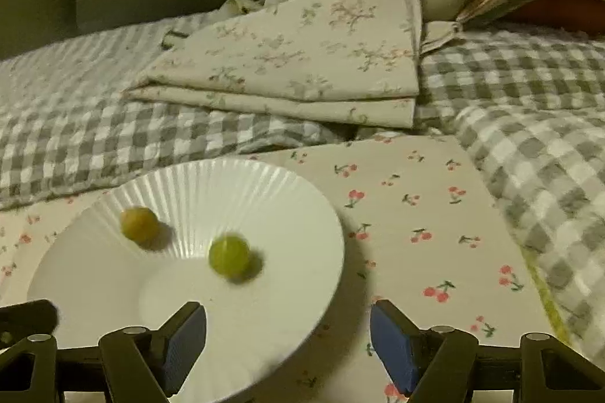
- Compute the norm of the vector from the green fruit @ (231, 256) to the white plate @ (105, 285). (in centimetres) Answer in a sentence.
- The green fruit @ (231, 256) and the white plate @ (105, 285) are 9.8 centimetres apart.
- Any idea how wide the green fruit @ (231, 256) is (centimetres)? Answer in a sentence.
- The estimated width of the green fruit @ (231, 256) is 2.7 centimetres.
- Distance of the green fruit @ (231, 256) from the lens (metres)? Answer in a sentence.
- The depth of the green fruit @ (231, 256) is 0.272 metres.
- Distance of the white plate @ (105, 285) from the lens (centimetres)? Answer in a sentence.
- The distance from the camera to the white plate @ (105, 285) is 28.5 centimetres.
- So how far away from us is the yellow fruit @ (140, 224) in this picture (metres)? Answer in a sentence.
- From the lens, the yellow fruit @ (140, 224) is about 0.306 metres away.
